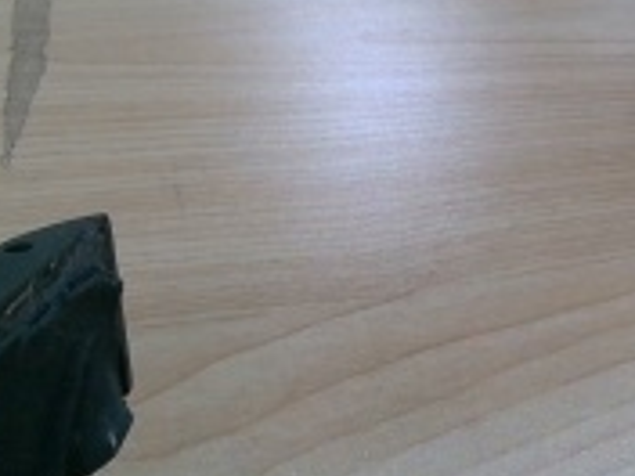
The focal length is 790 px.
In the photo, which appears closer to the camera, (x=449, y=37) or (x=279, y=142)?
(x=279, y=142)

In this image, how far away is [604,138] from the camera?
19.6cm

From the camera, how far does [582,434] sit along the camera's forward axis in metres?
0.135

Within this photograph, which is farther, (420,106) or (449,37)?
(449,37)

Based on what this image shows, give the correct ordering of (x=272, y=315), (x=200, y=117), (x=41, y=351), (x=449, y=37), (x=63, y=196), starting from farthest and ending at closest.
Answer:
(x=449, y=37), (x=200, y=117), (x=63, y=196), (x=272, y=315), (x=41, y=351)

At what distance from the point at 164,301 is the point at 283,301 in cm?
2.2

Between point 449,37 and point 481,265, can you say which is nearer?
point 481,265

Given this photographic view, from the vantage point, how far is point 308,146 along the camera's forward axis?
0.189 metres

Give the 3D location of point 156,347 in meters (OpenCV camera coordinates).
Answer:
(-0.029, 0.020, 0.147)

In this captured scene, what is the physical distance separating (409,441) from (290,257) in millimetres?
48

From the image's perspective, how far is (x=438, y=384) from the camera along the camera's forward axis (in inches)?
5.61

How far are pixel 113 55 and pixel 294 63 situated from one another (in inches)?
1.83

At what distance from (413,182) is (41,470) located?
120 millimetres

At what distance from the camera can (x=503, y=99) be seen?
206mm

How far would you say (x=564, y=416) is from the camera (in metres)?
0.138

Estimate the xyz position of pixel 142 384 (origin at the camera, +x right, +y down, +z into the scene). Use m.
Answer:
(-0.030, 0.026, 0.142)

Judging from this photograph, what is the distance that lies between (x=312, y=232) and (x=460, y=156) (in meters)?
0.045

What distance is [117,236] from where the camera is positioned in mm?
167

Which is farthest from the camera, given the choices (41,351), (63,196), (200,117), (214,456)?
(200,117)

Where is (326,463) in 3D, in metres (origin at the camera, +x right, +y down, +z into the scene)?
(0.002, 0.038, 0.131)

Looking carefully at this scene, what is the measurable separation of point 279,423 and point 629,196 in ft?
0.333

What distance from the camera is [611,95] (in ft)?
0.687

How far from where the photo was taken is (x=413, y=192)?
17.9 centimetres
